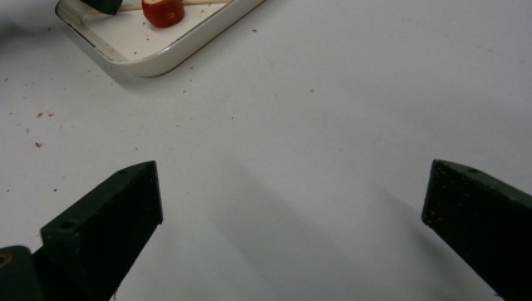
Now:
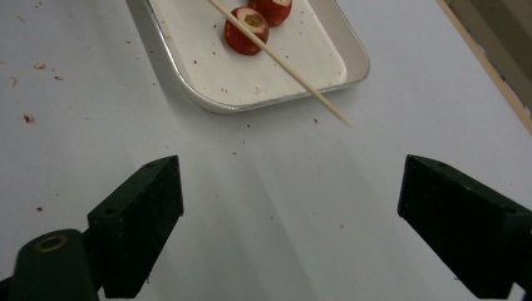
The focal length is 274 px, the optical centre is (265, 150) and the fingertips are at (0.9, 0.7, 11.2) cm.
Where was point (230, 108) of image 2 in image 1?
[161, 52]
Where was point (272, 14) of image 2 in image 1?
out of view
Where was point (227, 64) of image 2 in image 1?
[160, 40]
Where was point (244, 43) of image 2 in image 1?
[160, 13]
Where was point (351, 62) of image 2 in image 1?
out of view
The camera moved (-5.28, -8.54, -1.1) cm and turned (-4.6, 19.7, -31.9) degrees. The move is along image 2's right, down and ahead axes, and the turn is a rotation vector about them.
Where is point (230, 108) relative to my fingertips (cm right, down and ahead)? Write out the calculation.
Same point in image 1: (161, 52)
Lens distortion: small
With the camera's turn undone = (161, 52) rotated by (4.6, -19.7, 31.9) degrees = (128, -72)
Disparity in y = -72 - 108 = -180 px
Pixels from centre = -72 - 150 = -222 px
Depth = (focal length · move down - pixels from centre · move ahead) / disparity = (274 · (-8.54) - (-222) · (-1.1)) / (-180) = (-2339.96 - 244.2) / (-180) = -2584.16 / (-180) = 14.4 cm
Right of the camera = (x - centre x) · depth / focal length = (230 - 265) · 14.4 / 274 = -1.8 cm
Down from the camera = (y - centre y) · depth / focal length = (108 - 150) · 14.4 / 274 = -2.2 cm
Offset = (right, down, depth) - fingertips = (-1.8, -2.2, 14.4) - (0.9, 0.7, 11.2) = (-2.7, -2.9, 3.2) cm
Between the fingers? no
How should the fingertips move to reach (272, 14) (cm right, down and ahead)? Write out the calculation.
Same point in image 1: out of view, so can't triangulate
Depth ≈ 18.7 cm
Right of the camera = (x - centre x) · depth / focal length = (272 - 265) · 18.7 / 274 = 0.5 cm
Down from the camera = (y - centre y) · depth / focal length = (14 - 150) · 18.7 / 274 = -9.3 cm
Offset = (right, down, depth) - fingertips = (0.5, -9.3, 18.7) - (0.9, 0.7, 11.2) = (-0.4, -10.0, 7.5) cm
Between the fingers? no
